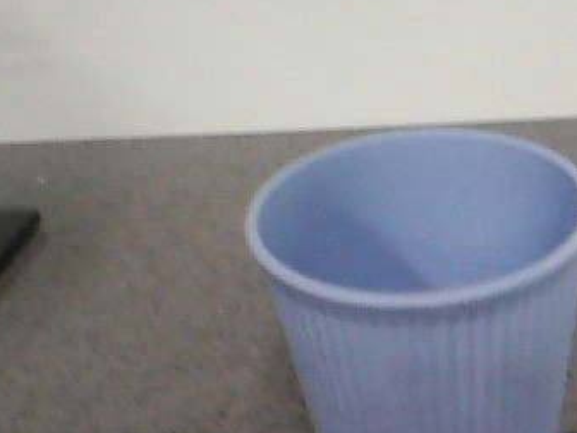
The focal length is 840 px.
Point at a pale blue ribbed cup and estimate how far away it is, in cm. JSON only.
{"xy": [419, 253], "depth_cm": 24.7}
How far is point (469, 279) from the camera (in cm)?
24.6
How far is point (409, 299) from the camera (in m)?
0.17
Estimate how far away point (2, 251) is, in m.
0.40
